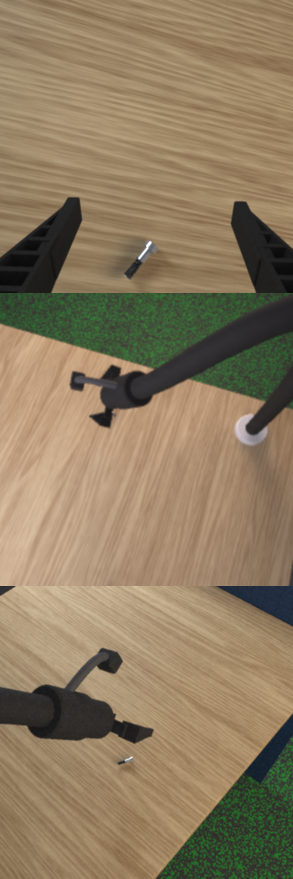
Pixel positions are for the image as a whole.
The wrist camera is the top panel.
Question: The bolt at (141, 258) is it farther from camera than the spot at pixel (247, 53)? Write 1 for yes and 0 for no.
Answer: 0

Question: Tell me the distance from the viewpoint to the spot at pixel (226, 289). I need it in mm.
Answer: ~227 millimetres

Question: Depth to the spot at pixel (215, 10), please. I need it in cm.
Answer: ~29.1 centimetres

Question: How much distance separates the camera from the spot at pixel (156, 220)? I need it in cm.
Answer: ~22.9 centimetres

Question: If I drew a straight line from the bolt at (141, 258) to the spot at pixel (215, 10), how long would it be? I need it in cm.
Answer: ~26.7 centimetres

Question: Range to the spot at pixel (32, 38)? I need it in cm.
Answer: ~24.4 centimetres

